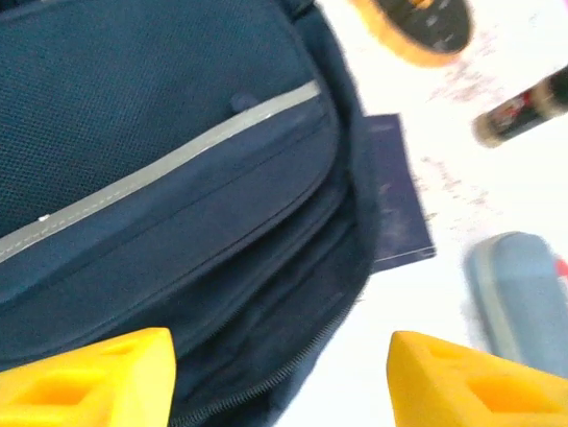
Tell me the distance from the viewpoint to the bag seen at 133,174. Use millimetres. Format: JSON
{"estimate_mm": 205}
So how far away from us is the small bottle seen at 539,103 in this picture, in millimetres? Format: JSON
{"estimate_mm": 381}
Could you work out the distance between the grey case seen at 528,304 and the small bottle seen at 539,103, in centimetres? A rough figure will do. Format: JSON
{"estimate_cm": 18}
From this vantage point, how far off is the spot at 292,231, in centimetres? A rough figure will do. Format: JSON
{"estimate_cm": 23}
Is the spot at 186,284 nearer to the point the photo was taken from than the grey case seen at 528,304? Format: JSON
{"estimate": true}
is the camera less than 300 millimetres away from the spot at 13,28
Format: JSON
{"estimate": true}
